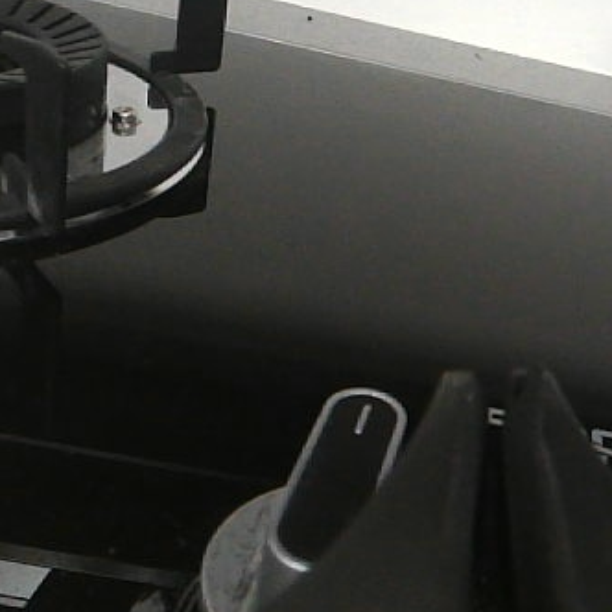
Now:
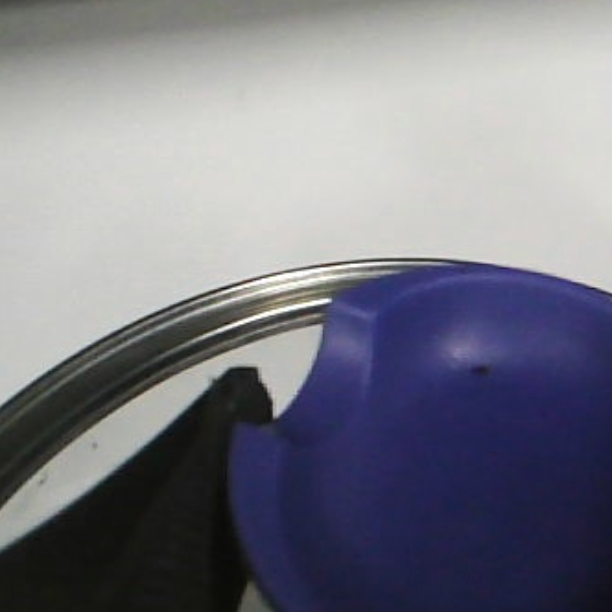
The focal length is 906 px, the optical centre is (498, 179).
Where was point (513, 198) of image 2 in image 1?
out of view
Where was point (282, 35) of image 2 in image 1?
out of view
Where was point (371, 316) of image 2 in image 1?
moved
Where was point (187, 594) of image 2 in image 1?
on the gripper
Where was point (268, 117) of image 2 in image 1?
out of view
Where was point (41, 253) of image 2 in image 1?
out of view
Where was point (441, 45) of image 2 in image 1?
out of view
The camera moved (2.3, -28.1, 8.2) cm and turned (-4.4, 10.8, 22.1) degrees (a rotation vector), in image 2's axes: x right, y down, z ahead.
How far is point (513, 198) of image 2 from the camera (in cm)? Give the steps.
Match in image 1: out of view, so can't triangulate
Depth by eye ≈ 44.0 cm
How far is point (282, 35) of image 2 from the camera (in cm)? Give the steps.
Match in image 1: out of view, so can't triangulate
Depth by eye ≈ 37.1 cm
